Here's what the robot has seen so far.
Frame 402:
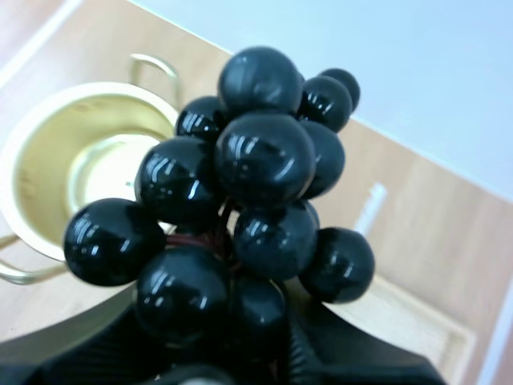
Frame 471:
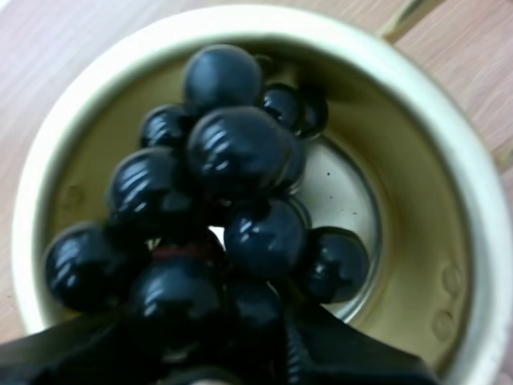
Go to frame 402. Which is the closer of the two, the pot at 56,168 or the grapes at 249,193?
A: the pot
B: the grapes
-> B
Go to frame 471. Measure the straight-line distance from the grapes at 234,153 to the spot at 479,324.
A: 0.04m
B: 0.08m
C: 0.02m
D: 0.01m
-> B
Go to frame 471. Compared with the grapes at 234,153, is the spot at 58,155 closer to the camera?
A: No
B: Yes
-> A
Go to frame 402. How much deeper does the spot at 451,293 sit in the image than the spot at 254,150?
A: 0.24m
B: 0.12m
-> A
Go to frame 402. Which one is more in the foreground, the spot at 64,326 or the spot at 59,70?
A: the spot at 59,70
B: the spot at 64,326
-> B
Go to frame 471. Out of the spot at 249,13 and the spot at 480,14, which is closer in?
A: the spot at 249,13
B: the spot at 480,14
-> A
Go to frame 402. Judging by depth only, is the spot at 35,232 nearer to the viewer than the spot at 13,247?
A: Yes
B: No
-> A
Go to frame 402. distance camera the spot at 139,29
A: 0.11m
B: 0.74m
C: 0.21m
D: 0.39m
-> D
